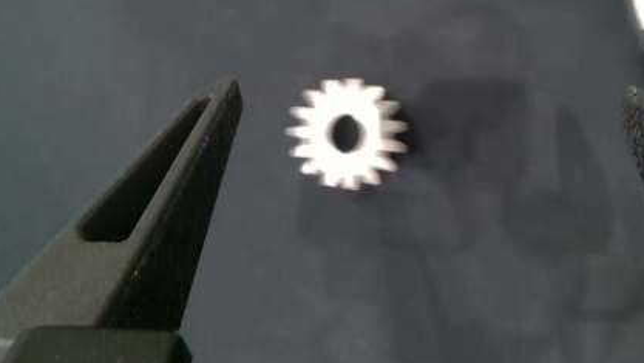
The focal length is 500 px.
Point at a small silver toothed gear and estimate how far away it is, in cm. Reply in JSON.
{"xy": [346, 169], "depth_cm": 19.1}
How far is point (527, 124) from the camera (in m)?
0.210
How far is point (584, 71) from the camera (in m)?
0.207
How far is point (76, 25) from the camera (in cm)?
22.2
